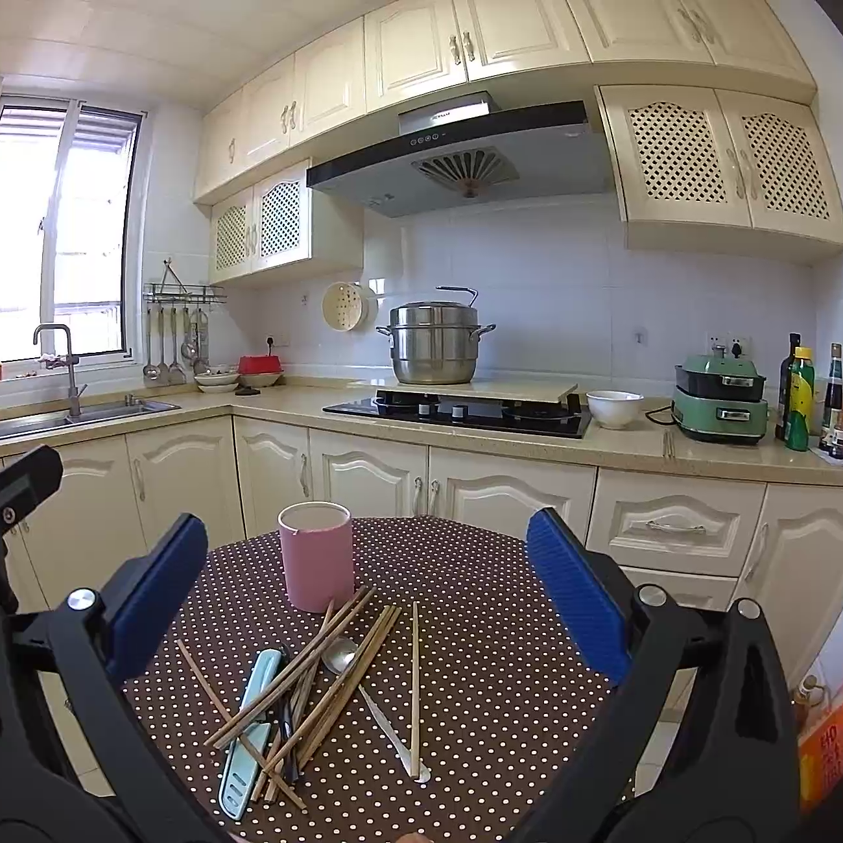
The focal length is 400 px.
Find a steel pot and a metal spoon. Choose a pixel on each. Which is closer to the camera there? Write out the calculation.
Steel pot: pixel (435, 338), depth ≈ 119.7 cm
Metal spoon: pixel (150, 370), depth ≈ 178.8 cm
Comparison: 119.7 < 178.8
Closer: steel pot
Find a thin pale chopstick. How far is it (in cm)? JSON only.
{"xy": [183, 648], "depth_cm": 32.7}
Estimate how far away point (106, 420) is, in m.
1.159
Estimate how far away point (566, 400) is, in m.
1.050
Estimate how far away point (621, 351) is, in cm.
117.2
